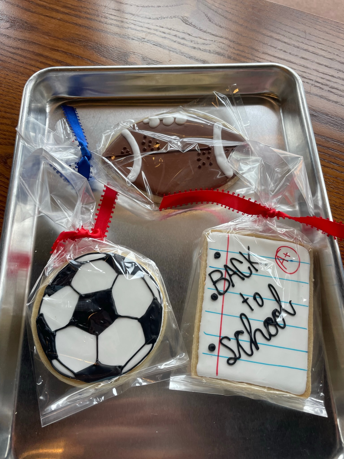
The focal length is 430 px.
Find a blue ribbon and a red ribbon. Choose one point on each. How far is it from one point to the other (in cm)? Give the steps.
Blue ribbon: pixel (80, 140), depth: about 31.2 cm
Red ribbon: pixel (99, 221), depth: about 29.2 cm
Difference in the image plane: about 6.1 cm
Depth difference = 31.2 - 29.2 = 2.0 cm
Distance = sqrt(difference in the image plane^2 + depth difference^2) = sqrt(6.1^2 + 2.0^2) = 6.4 cm
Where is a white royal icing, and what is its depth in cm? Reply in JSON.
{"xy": [230, 306], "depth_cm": 26.8}
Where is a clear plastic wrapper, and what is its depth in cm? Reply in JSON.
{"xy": [258, 293], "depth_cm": 27.1}
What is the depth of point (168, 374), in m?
0.278
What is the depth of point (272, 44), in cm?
36.7
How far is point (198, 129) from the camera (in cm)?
32.0
